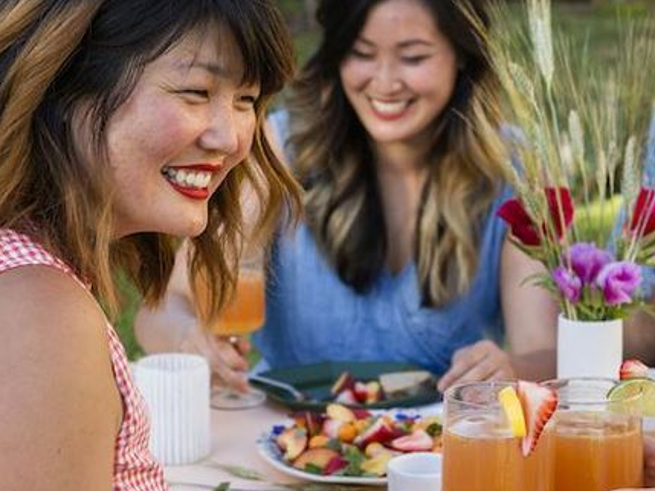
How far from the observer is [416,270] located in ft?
12.0

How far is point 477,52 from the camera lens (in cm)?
363

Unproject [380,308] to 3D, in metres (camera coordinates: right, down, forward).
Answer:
(0.12, 0.14, 3.70)

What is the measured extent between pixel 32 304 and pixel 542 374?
1713 millimetres

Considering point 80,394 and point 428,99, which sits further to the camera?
point 428,99

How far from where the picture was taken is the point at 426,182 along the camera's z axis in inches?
145

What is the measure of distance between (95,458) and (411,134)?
2.02m

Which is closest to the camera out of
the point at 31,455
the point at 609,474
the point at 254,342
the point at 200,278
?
the point at 31,455

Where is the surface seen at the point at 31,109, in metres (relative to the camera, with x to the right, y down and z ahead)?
(-0.32, -0.15, 1.82)

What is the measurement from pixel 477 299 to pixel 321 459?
1.09m

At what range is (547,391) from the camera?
76.3 inches

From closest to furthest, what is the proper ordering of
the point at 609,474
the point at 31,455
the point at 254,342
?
the point at 31,455 → the point at 609,474 → the point at 254,342

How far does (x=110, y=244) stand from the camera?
2.00 meters

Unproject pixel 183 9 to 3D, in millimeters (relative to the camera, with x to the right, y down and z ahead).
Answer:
(-159, -262, 1899)

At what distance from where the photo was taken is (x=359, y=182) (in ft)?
12.3

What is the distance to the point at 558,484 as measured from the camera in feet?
6.56

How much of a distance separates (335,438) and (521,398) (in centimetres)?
85

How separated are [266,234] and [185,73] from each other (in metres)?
0.75

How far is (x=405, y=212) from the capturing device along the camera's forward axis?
146 inches

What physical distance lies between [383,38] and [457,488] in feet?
5.75

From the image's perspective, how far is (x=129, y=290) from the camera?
6262mm

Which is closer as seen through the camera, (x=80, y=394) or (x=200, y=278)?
(x=80, y=394)

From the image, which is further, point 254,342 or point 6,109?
point 254,342
